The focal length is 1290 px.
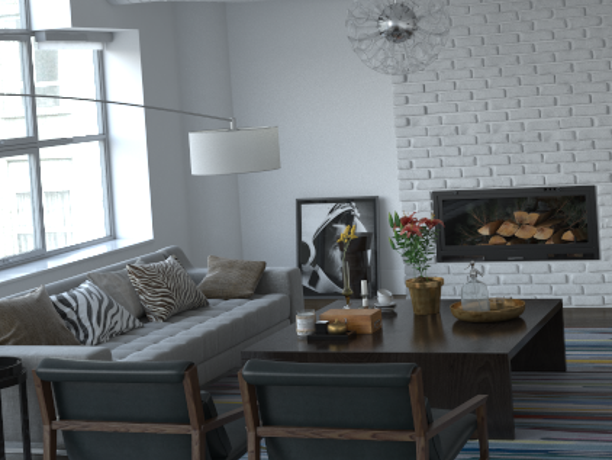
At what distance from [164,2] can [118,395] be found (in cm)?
562

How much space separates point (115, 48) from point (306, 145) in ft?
5.50

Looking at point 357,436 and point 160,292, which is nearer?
point 357,436

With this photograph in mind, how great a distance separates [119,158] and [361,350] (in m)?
4.18

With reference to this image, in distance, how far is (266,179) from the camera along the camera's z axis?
1030 cm

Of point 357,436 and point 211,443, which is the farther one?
point 211,443

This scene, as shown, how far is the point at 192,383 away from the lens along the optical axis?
4.68 meters

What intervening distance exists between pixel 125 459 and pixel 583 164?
4799 mm

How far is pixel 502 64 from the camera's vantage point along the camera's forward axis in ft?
29.1

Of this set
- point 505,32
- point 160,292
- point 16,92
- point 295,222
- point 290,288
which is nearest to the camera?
point 160,292

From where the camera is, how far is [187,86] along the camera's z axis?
10.1 meters

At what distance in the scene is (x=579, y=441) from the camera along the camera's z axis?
574 cm

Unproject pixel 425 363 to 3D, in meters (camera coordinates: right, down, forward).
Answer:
(0.55, 0.60, 5.94)

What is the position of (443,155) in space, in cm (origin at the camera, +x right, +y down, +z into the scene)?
(98, -53, 913)

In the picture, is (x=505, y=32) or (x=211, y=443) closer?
(x=211, y=443)

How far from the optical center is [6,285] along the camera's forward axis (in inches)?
315

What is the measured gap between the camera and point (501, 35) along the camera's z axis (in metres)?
8.86

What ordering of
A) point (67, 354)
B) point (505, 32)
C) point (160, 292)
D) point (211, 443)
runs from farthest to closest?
point (505, 32) > point (160, 292) > point (67, 354) > point (211, 443)

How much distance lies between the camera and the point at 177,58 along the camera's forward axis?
10126 millimetres

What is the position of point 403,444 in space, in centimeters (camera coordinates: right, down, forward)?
(34, 73, 450)

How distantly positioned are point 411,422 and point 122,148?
18.7 ft

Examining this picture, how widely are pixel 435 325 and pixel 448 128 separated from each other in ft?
9.30

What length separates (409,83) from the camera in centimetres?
916
